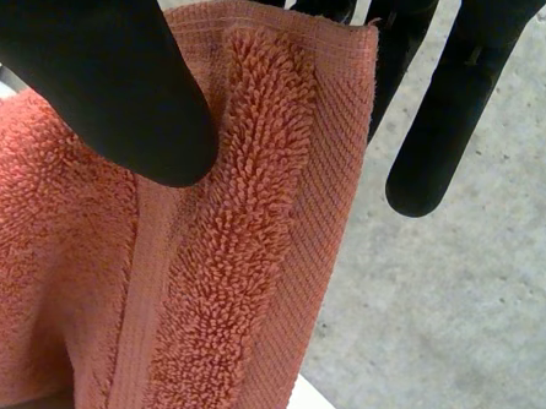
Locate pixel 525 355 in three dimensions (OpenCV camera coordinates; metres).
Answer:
(0.307, 0.184, 0.590)

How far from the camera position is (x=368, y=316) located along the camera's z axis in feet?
2.18

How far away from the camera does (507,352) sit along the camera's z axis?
23.55 inches

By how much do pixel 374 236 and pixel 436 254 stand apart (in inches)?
3.23

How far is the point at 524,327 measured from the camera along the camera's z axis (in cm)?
59.1

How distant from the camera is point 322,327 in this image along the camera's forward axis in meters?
0.69

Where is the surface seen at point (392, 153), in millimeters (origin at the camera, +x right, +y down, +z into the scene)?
(160, -69, 654)

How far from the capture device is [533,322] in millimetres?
588

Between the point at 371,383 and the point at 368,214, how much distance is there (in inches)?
9.08

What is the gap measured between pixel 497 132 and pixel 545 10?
0.513 feet

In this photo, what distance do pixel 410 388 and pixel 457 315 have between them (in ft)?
0.39

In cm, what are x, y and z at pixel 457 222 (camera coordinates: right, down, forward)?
(23.5, 2.3, 62.2)

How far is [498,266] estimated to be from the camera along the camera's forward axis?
1.978ft

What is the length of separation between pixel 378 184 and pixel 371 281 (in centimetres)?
13.3

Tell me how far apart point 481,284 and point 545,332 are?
0.290ft

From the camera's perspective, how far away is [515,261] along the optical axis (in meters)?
0.60

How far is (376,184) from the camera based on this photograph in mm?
661

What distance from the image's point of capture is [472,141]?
0.61m
